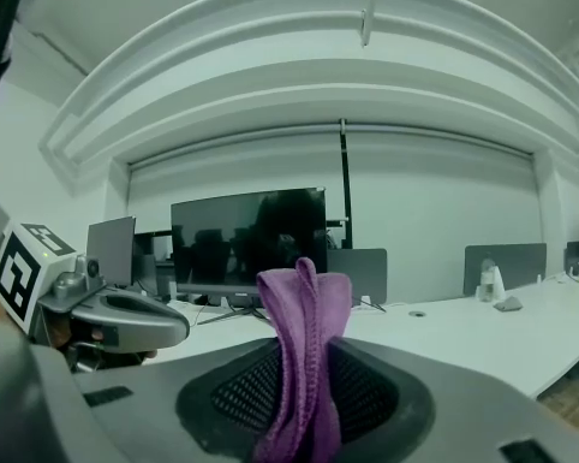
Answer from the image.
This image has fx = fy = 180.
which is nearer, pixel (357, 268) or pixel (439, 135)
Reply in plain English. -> The nearer one is pixel (357, 268).
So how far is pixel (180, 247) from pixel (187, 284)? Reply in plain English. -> approx 5.9 inches
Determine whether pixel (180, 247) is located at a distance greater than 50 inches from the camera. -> no
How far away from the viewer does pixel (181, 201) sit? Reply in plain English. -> Depth: 46.5 inches.
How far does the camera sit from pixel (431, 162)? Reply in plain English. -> 36.0 inches.
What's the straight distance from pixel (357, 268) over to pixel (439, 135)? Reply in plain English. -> I'd say 42.7 inches.
